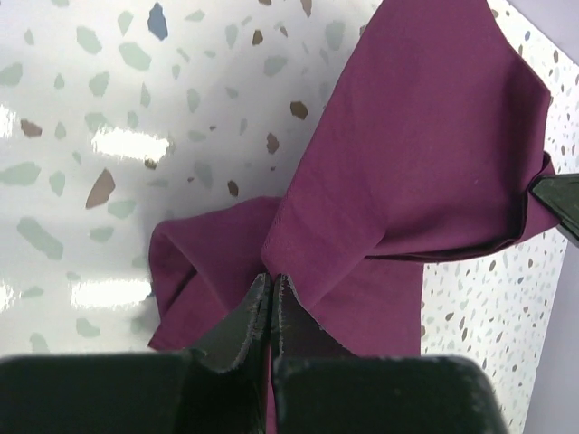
The point at (498, 298) lies at roughly 564mm from the camera.
The point at (42, 209) lies at roughly 212mm from the camera.
The point at (505, 191) lies at roughly 261mm from the camera.
The point at (263, 92) lies at roughly 280mm from the camera.
